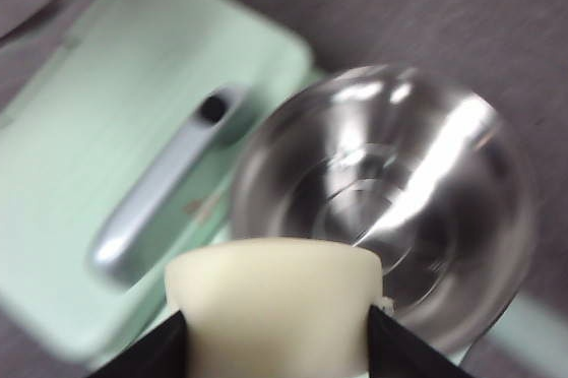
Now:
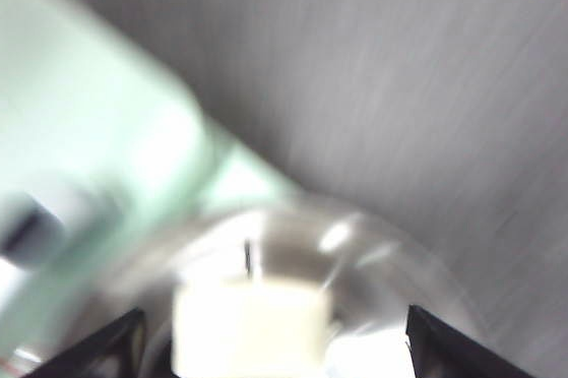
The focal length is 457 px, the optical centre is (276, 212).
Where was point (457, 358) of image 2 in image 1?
on the gripper
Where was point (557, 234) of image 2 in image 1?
out of view
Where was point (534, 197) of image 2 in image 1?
[557, 105]
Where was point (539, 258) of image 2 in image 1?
[565, 150]
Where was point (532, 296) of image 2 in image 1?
[562, 178]
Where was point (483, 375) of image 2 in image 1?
on the gripper
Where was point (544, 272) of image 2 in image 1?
out of view
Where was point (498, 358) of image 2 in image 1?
on the gripper
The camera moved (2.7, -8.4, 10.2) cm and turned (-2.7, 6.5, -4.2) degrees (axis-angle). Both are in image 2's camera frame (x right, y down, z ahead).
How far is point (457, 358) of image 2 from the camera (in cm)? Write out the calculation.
Match in image 1: it moves with the camera, so can't triangulate
Depth ≈ 9.3 cm
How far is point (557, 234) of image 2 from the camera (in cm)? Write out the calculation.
Match in image 1: out of view, so can't triangulate
Depth ≈ 30.4 cm
